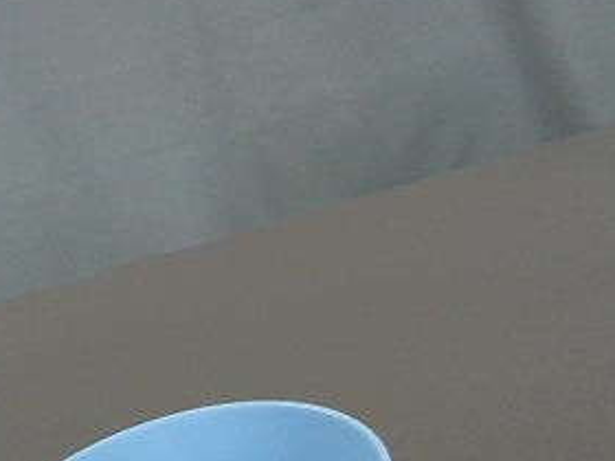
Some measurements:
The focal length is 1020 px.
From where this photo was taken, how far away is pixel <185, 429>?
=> Its depth is about 21.1 centimeters.
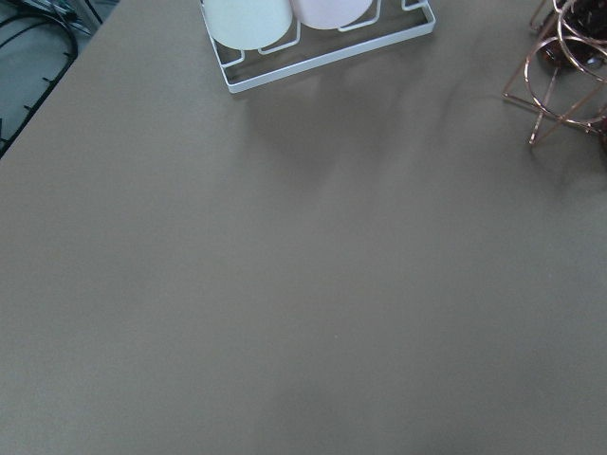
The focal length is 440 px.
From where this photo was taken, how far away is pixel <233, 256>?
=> Its depth is about 41.6 centimeters.
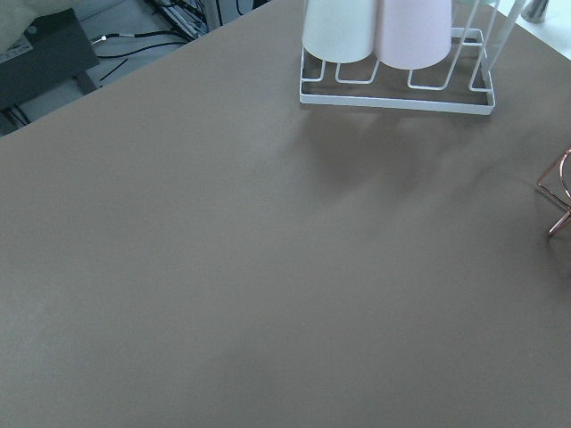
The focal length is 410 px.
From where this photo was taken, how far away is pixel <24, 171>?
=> Its depth is about 45.5 centimeters.
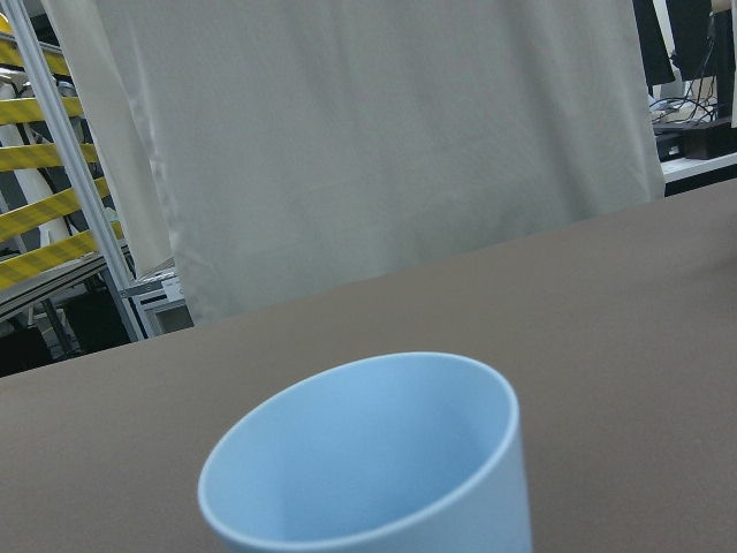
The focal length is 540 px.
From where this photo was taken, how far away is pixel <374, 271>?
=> Its depth is about 117.9 centimeters.
